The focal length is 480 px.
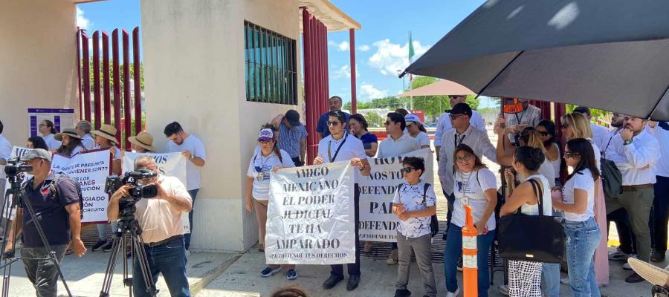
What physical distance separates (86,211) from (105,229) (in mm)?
640

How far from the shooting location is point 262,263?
19.6 ft

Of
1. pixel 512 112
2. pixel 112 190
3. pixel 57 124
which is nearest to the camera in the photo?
pixel 112 190

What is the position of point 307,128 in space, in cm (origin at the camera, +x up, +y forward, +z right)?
(38, 893, -51)

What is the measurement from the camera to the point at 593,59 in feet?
10.1

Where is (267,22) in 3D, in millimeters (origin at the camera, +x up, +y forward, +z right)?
(1915, 7238, -1011)

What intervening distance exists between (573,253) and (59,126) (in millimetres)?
8719

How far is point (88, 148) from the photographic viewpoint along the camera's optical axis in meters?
7.24

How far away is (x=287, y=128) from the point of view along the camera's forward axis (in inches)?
273

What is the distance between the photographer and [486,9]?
247 centimetres

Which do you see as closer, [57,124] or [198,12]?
[198,12]

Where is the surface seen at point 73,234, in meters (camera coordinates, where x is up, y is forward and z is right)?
(-0.76, 4.21, -2.31)

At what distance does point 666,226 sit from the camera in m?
5.46

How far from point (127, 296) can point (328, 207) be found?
7.83ft

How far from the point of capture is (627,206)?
17.3 feet

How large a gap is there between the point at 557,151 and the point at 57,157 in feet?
20.8

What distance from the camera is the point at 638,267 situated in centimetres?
209

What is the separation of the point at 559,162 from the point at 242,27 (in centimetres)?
425

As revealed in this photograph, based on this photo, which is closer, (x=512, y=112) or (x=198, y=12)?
(x=512, y=112)

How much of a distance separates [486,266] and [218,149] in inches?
147

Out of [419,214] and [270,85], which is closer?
[419,214]

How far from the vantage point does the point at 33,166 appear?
4059 millimetres

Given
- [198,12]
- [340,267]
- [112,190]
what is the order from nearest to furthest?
[112,190], [340,267], [198,12]
